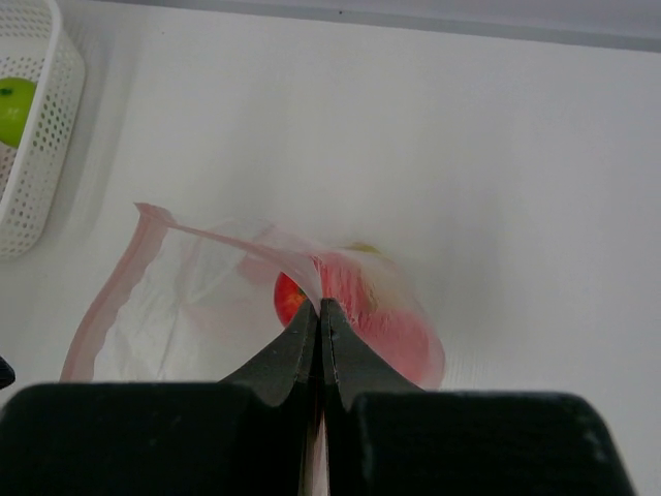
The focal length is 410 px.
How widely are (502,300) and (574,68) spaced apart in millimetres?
311

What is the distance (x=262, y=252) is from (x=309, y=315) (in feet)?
1.15

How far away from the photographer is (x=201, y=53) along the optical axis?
54.2cm

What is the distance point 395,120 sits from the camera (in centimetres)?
49.7

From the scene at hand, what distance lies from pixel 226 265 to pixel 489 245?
0.30 metres

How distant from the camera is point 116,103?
0.53 m

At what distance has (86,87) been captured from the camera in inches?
21.26

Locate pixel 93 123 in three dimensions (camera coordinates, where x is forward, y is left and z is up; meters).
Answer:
(0.526, 0.311, 0.168)

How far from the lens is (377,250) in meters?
0.46

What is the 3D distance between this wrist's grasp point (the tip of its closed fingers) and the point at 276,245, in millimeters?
325

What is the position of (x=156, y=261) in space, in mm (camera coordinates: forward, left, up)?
(480, 207, -12)

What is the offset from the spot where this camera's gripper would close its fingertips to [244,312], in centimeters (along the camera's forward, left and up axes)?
(30.4, 9.3, -4.8)

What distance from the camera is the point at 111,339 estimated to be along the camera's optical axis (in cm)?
46.0

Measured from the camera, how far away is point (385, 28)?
1.742ft

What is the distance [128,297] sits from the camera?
472mm

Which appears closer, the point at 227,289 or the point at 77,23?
the point at 227,289

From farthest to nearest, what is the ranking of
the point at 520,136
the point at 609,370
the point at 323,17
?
the point at 323,17 > the point at 520,136 > the point at 609,370

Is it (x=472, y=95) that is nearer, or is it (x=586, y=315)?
(x=586, y=315)

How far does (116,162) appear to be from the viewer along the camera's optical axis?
0.51m

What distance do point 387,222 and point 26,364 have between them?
1.458 feet

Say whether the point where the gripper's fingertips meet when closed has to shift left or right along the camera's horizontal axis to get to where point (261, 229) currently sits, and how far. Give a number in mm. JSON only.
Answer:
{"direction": "left", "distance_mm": 77}

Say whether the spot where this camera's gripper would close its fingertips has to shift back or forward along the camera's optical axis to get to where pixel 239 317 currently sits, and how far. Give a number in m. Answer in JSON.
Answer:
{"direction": "forward", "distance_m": 0.303}

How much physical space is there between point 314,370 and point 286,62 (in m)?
0.52

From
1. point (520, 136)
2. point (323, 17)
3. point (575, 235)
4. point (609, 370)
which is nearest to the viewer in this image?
point (609, 370)

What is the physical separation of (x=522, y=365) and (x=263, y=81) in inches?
17.99

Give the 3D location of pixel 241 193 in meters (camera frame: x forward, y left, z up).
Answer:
(0.488, 0.108, 0.070)

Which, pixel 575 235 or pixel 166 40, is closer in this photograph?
pixel 575 235
